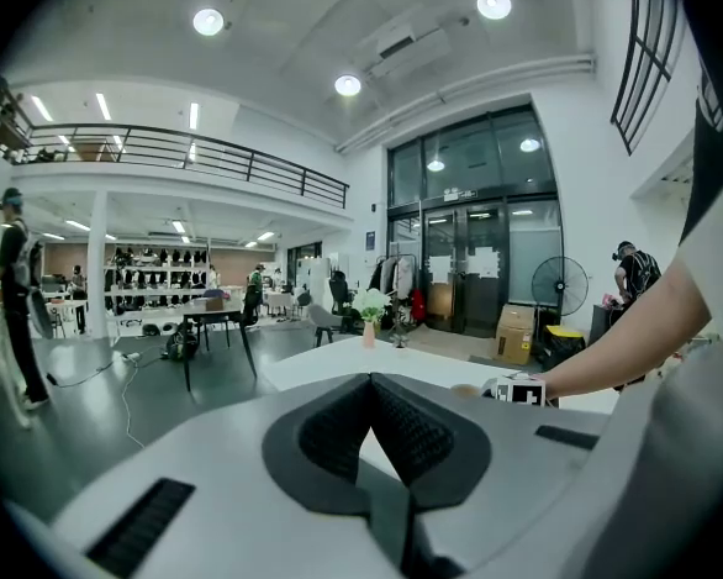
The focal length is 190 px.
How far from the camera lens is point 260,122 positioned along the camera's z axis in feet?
12.391

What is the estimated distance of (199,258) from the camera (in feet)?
11.271

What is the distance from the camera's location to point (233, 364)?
87.36 inches

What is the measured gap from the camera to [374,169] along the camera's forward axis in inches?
199.82

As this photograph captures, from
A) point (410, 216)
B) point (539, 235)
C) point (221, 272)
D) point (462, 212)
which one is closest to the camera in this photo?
point (539, 235)

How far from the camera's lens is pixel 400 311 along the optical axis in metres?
4.412

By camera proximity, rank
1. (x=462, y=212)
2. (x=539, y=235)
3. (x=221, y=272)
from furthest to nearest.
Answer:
(x=221, y=272), (x=462, y=212), (x=539, y=235)

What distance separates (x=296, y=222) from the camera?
17.288 feet

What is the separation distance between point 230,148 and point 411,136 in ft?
15.885

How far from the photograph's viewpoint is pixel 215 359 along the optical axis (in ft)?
7.360

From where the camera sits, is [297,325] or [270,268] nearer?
[297,325]

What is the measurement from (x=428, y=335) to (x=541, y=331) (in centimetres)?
229.0

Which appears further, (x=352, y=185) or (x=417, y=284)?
(x=352, y=185)

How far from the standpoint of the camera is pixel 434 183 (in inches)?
165.96

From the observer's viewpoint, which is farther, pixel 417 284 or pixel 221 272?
pixel 221 272

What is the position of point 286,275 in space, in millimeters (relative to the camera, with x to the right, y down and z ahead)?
(-3543, -628, 8543)

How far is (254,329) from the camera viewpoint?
417.5 centimetres

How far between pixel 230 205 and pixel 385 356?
14.934 feet

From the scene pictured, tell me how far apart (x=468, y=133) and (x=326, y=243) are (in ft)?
18.778

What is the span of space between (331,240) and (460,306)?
4.888 metres

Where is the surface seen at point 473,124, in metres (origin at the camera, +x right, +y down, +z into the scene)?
(2.767, -4.141, 3.240)

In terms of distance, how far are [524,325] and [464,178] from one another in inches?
137.18

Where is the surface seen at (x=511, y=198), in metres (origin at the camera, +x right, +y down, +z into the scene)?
(3.076, -1.867, 2.938)
